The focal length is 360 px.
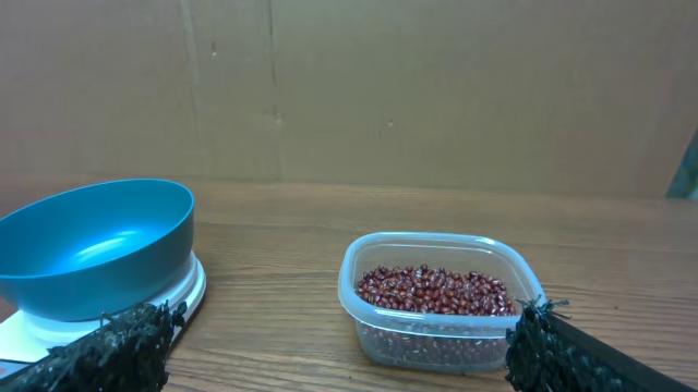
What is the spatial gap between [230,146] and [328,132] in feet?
0.59

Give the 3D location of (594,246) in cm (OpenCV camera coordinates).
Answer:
(32.5, 6.9, 45.8)

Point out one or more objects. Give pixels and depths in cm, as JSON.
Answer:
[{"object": "bowl", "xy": [104, 245], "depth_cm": 37.8}, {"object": "tub", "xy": [431, 346], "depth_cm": 26.3}]

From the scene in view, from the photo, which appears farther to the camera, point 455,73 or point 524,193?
point 524,193

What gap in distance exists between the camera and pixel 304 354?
1.007ft

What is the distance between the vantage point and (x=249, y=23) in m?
0.55

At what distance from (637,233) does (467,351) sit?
391mm

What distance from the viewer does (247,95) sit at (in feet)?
1.95

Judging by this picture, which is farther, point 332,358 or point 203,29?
point 203,29

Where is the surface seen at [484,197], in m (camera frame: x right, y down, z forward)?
(0.232, 0.006, 0.590)

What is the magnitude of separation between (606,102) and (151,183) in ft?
2.12

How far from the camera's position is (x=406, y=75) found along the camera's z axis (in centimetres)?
55.5

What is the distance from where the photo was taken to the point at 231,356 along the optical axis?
305 mm

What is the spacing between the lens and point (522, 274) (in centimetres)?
29.7

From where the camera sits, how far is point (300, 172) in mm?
641

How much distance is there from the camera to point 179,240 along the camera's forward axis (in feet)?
1.01

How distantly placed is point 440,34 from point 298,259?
1.269 ft

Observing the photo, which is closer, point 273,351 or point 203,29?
point 273,351
